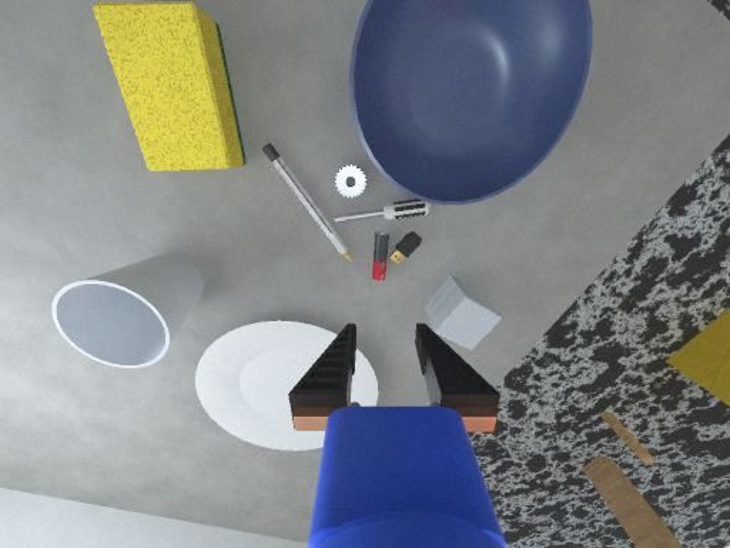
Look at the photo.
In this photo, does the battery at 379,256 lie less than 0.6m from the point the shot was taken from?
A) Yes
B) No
A) Yes
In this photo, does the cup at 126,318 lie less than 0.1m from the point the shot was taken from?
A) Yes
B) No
B) No
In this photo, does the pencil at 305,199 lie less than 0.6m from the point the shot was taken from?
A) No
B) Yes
B) Yes
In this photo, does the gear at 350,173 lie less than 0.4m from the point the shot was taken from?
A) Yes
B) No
A) Yes
